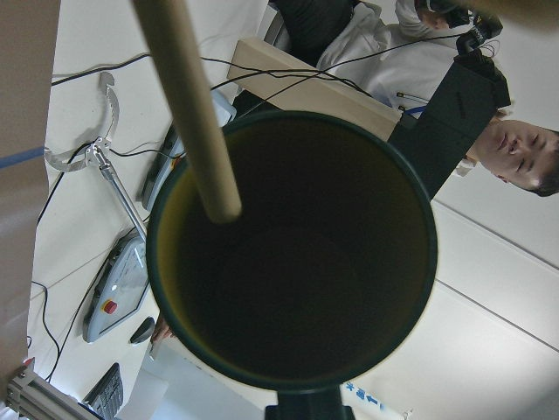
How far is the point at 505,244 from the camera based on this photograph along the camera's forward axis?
2188 millimetres

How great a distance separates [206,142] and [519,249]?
245.8cm

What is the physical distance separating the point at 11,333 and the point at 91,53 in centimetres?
37.7

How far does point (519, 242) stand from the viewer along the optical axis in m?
2.158

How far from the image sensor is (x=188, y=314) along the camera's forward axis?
0.120m

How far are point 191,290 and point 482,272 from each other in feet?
8.113

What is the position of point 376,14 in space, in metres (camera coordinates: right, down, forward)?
(0.312, -0.643, 1.319)

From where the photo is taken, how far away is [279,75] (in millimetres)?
910

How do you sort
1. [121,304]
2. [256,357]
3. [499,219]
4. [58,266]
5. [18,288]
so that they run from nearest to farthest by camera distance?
[256,357] < [18,288] < [58,266] < [121,304] < [499,219]

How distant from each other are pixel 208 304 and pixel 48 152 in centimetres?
48.4

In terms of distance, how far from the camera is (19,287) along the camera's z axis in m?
0.483

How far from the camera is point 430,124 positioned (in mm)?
835

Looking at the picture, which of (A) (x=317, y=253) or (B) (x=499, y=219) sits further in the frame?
(B) (x=499, y=219)

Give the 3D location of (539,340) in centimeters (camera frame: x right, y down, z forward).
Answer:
(149.7, 74.0, 233.3)

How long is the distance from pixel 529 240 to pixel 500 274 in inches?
9.98

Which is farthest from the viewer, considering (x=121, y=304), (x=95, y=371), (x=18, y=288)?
(x=95, y=371)

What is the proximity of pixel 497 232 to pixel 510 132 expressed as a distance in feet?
3.607

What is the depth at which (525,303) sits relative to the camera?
2275mm

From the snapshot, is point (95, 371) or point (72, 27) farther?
point (95, 371)

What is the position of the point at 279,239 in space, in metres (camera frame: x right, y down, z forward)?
(0.000, 0.013, 0.190)

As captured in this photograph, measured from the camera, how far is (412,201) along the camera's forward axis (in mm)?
125

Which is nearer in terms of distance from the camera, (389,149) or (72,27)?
(389,149)

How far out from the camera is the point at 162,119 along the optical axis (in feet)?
2.603
